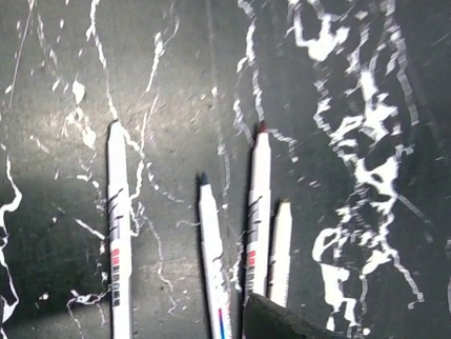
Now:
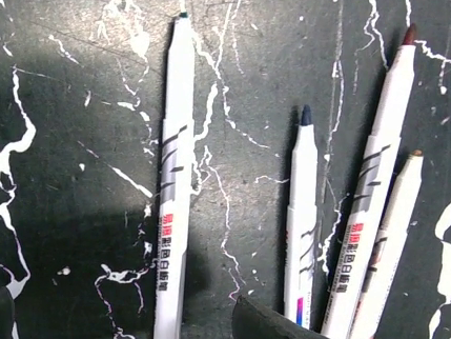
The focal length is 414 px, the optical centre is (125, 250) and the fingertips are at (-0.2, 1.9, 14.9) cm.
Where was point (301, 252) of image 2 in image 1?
[214, 272]
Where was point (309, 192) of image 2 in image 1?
[214, 229]
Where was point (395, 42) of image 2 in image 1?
[255, 131]
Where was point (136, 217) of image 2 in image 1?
[94, 254]
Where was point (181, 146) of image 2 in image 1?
[120, 202]
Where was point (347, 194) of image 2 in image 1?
[243, 231]
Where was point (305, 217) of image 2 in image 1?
[214, 247]
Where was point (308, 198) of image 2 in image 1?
[214, 233]
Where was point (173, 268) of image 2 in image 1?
[123, 288]
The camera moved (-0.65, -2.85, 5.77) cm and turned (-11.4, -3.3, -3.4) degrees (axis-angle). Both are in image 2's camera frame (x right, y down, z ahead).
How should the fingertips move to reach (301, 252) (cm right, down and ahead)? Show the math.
Same point in image 1: (214, 272)
Lens distortion: small
With the camera's turn undone = (214, 272) rotated by (11.4, 3.3, 3.4) degrees = (241, 195)
Disparity in x = 241 − 301 = -60 px
Pixels from centre = 241 − 125 = 116 px
Depth = (focal length × move right − pixels from centre × move ahead) / disparity = (414 × (-0.65) − 116 × 5.77) / (-60) = (-269.1 − 669.32) / (-60) = -938.42 / (-60) = 15.6 cm
Right of the camera = (x − centre x) × depth / focal length = (301 − 125) × 15.6 / 414 = 6.6 cm
Down from the camera = (y − centre y) × depth / focal length = (252 − 250) × 15.6 / 414 = 0.1 cm
Offset = (right, down, depth) − fingertips = (6.6, 0.1, 15.6) − (-0.2, 1.9, 14.9) = (6.8, -1.8, 0.7) cm
Is that point where the fingertips would close? no
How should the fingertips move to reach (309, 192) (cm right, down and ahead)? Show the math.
Same point in image 1: (214, 229)
Lens distortion: small
With the camera's turn undone = (214, 229) rotated by (11.4, 3.3, 3.4) degrees = (246, 150)
Disparity in x = 246 − 309 = -63 px
Pixels from centre = 246 − 125 = 121 px
Depth = (focal length × move right − pixels from centre × move ahead) / disparity = (414 × (-0.65) − 121 × 5.77) / (-63) = (-269.1 − 698.17) / (-63) = -967.27 / (-63) = 15.4 cm
Right of the camera = (x − centre x) × depth / focal length = (309 − 125) × 15.4 / 414 = 6.8 cm
Down from the camera = (y − centre y) × depth / focal length = (192 − 250) × 15.4 / 414 = -2.2 cm
Offset = (right, down, depth) − fingertips = (6.8, -2.2, 15.4) − (-0.2, 1.9, 14.9) = (7.0, -4.1, 0.5) cm
Is that point where the fingertips would close? no
